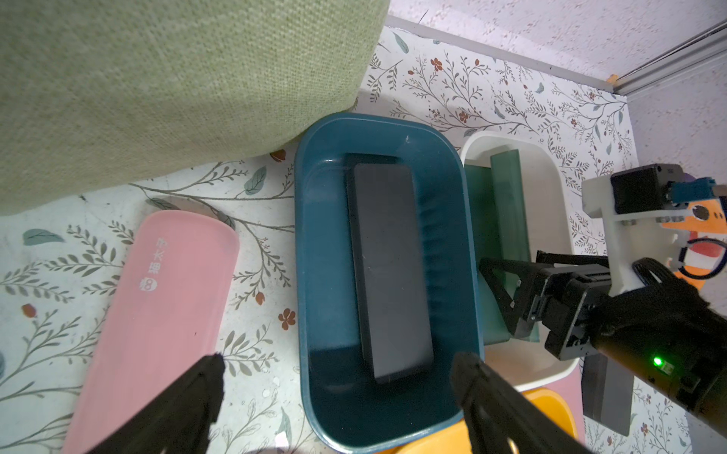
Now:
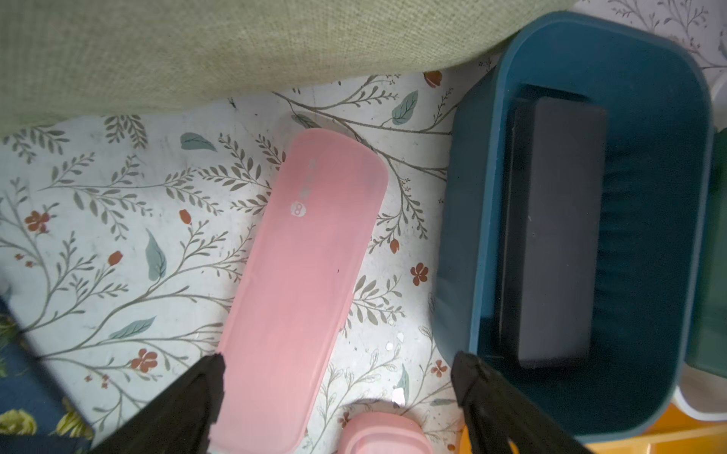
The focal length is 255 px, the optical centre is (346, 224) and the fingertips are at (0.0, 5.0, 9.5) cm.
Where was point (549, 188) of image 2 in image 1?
[375, 230]
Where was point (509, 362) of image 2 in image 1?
[373, 381]
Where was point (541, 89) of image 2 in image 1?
[362, 155]
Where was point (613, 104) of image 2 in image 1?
[414, 161]
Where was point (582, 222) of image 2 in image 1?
[406, 252]
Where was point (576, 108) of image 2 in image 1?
[386, 167]
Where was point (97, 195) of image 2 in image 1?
out of view
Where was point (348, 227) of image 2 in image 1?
[203, 291]
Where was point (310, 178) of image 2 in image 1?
[163, 253]
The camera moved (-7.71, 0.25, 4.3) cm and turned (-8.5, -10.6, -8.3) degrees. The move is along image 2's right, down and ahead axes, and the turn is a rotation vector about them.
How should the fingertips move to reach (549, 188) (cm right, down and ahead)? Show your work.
Same point in image 1: (375, 230)
Lens distortion: small
Without the rotation = (375, 230) rotated by (8.5, 10.6, 8.3) degrees = (426, 199)
Disparity in x = 426 - 549 = -123 px
Pixels from centre = 426 - 346 = 80 px
Depth = (focal length * move right - pixels from centre * move ahead) / disparity = (255 * (-7.71) - 80 * 4.3) / (-123) = (-1966.05 - 344) / (-123) = -2310.05 / (-123) = 18.8 cm
Right of the camera ~ 15.2 cm
Down from the camera ~ -2.6 cm
Offset = (right, down, depth) - fingertips = (15.2, -2.6, 18.8) - (0.0, 5.0, 9.5) = (15.2, -7.6, 9.3) cm
Between the fingers? no
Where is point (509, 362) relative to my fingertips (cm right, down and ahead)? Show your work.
Same point in image 1: (373, 381)
Lens distortion: small
Without the rotation = (373, 381) rotated by (8.5, 10.6, 8.3) degrees = (399, 342)
Disparity in x = 399 - 509 = -110 px
Pixels from centre = 399 - 346 = 53 px
Depth = (focal length * move right - pixels from centre * move ahead) / disparity = (255 * (-7.71) - 53 * 4.3) / (-110) = (-1966.05 - 227.9) / (-110) = -2193.95 / (-110) = 19.9 cm
Right of the camera ~ 12.9 cm
Down from the camera ~ 10.1 cm
Offset = (right, down, depth) - fingertips = (12.9, 10.1, 19.9) - (0.0, 5.0, 9.5) = (12.9, 5.1, 10.4) cm
Between the fingers? no
